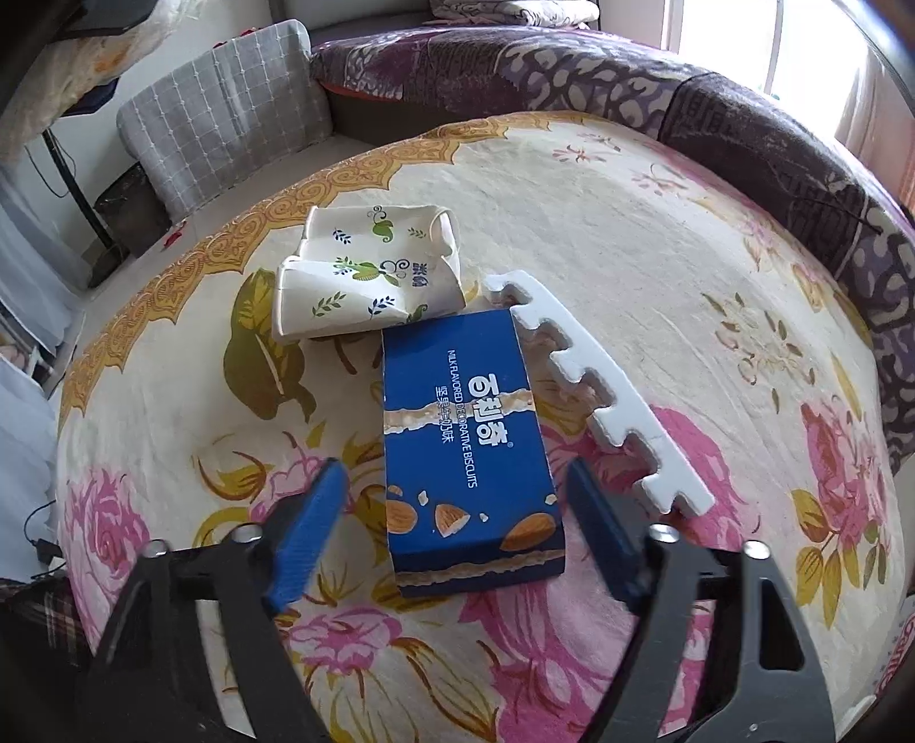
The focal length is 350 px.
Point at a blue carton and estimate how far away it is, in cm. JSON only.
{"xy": [474, 519], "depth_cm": 10.3}
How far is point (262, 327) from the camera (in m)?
0.174
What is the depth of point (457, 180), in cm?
23.4
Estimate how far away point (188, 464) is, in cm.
13.3
